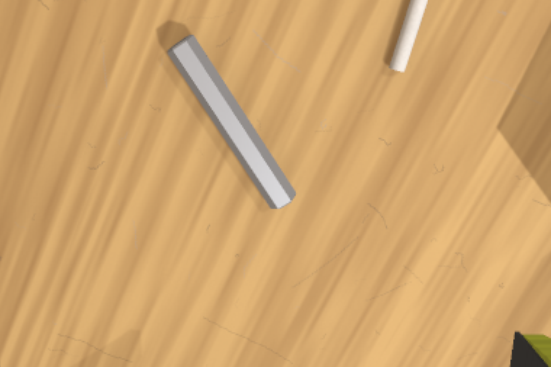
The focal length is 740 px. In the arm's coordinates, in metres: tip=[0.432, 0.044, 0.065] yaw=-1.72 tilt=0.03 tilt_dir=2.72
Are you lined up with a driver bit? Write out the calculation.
Driver bit: pixel (231, 122)
Spot straight below the gripper: (235, 155)
Offset right in the picture ~ -0.001 m
Offset up in the picture ~ 0.011 m
Picture right, in the arm's axes = (cos(yaw), sin(yaw)) = (cos(-1.72), sin(-1.72)) = (-0.149, -0.989)
Picture up, in the arm's axes = (-sin(yaw), cos(yaw)) = (0.989, -0.149)
Move = offset right * picture right + offset up * picture up = -0.001 * (-0.149, -0.989) + 0.011 * (0.989, -0.149) = (0.011, -0.001) m
Target = tip + move = (0.432, 0.044) + (0.011, -0.001) = (0.443, 0.043) m
Distance to move = sqrt(0.011**2 + (-0.001)**2) = 0.011 m
Lined up (within 0.02 m)? 0.011 < 0.02, so yes
